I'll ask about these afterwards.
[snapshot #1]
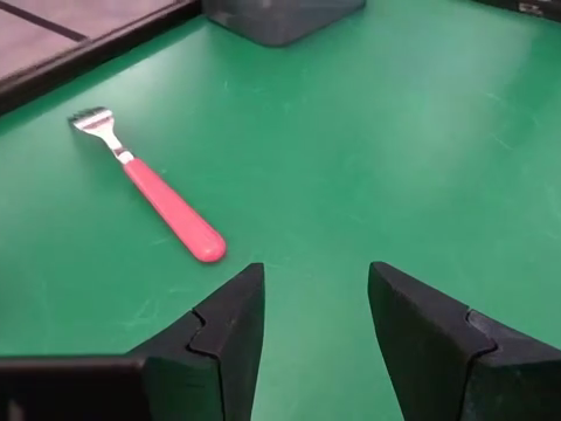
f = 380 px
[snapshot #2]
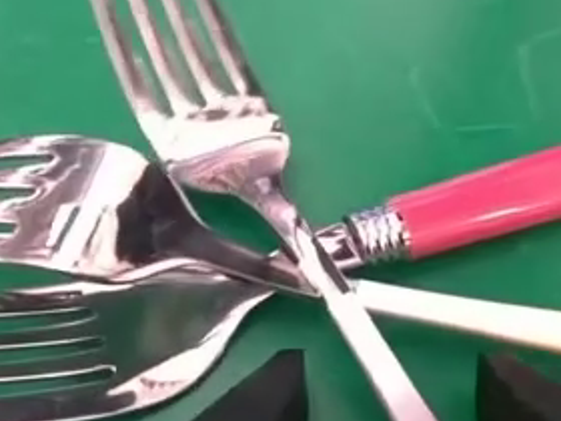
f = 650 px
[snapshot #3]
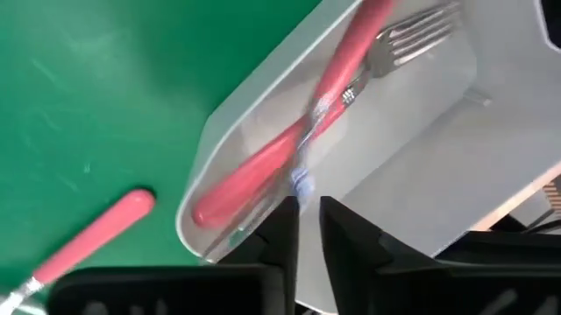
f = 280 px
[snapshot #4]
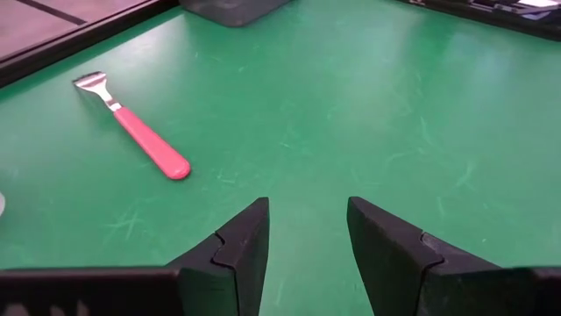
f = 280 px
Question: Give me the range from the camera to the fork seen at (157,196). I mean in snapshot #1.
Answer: 24.3 cm

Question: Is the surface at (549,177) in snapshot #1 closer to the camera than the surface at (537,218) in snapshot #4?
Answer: no

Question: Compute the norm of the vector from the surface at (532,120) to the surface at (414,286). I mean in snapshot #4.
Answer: 34.3 cm

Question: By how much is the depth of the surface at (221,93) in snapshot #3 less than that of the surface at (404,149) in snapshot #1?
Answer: 12.1 cm

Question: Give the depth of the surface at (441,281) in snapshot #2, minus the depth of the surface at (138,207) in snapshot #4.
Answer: -10.5 cm

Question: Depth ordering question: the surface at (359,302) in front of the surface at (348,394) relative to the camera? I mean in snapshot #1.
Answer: no

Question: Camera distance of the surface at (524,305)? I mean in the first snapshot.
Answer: 20.9 cm

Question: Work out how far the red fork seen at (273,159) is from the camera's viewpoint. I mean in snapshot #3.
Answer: 13.7 cm

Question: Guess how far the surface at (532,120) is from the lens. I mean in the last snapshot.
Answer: 30.0 cm

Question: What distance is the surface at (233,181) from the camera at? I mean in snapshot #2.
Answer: 11.6 cm

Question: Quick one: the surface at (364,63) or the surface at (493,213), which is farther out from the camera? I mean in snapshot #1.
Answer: the surface at (364,63)

